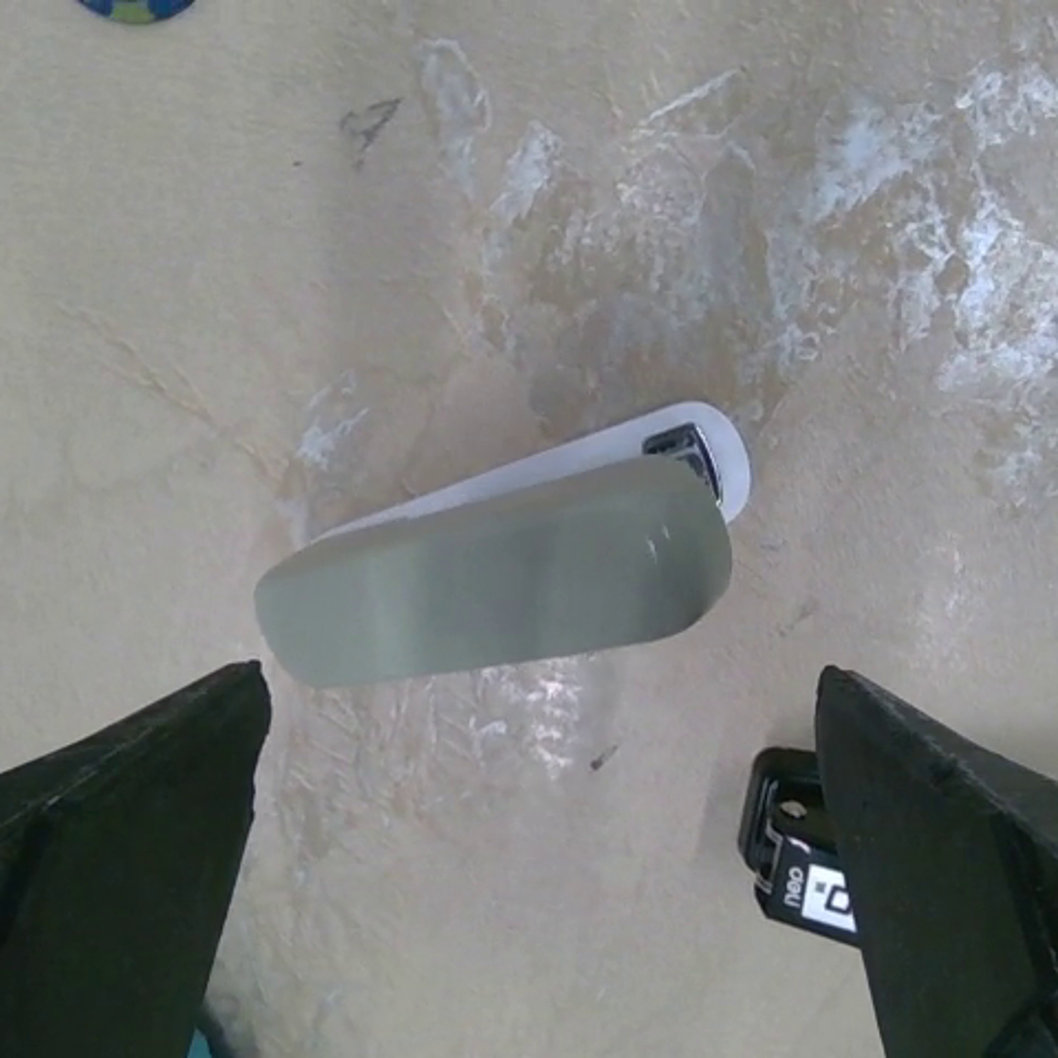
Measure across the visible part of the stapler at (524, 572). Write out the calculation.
Real span ≈ 10.8 cm
Edges: (283, 661), (747, 492)
Span in the image = √((747 − 283)² + (661 − 492)²) = 494 px
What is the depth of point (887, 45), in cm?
19.7
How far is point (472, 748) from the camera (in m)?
0.241
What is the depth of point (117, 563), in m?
0.233
